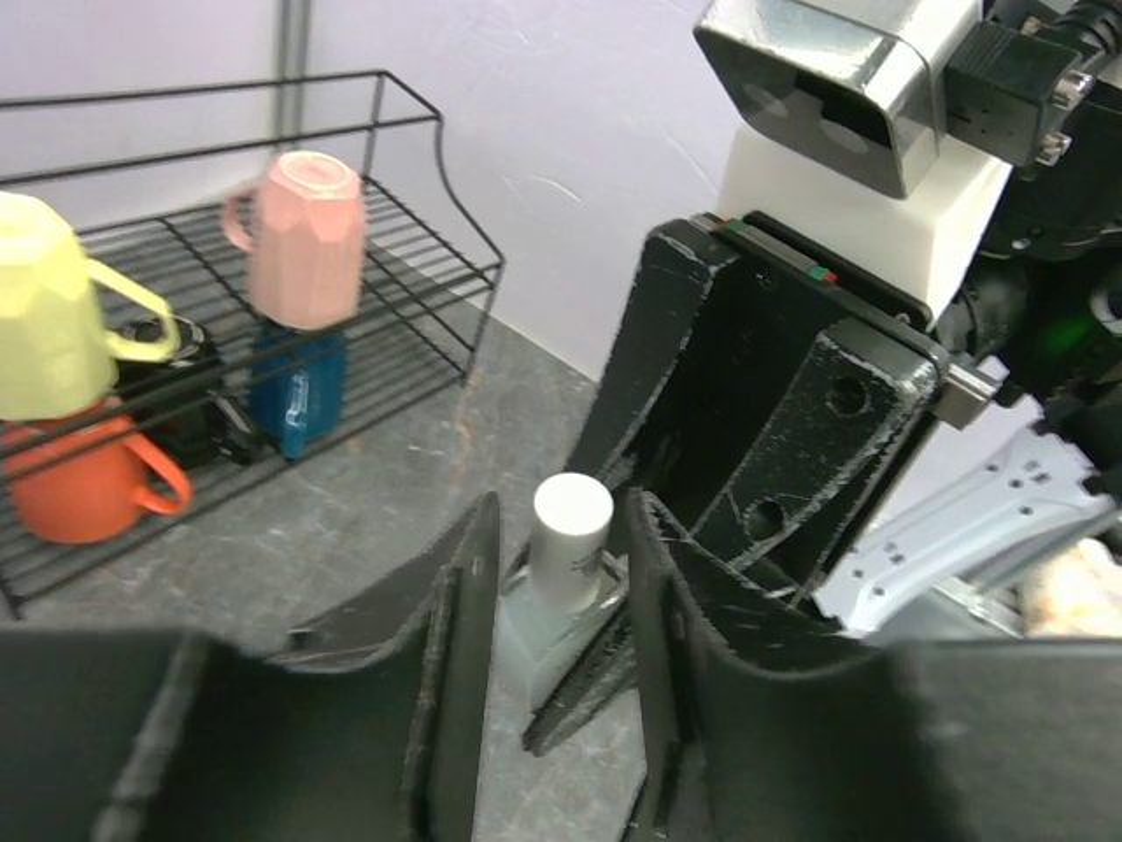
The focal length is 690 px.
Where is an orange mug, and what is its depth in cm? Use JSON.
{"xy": [88, 499], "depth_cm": 46.3}
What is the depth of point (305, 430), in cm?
58.4
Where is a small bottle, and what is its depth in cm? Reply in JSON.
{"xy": [558, 600], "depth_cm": 14.7}
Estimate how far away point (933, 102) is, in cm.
11.2
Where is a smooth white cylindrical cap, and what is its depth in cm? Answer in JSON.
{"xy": [574, 507], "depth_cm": 13.4}
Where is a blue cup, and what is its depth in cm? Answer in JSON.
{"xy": [298, 385], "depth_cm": 55.3}
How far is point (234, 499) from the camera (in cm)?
56.7
